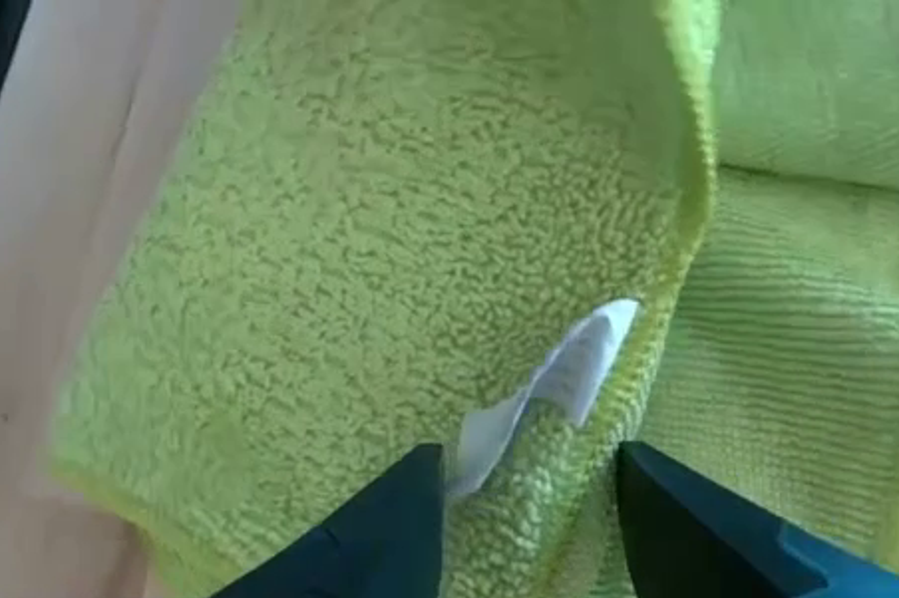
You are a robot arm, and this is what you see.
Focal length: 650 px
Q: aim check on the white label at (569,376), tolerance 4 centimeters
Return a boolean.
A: true
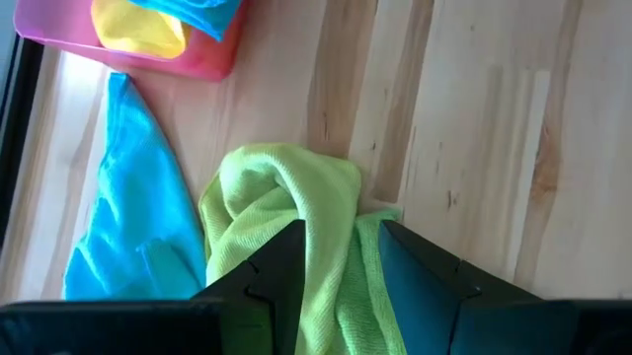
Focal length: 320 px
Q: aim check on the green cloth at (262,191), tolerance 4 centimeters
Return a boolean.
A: false
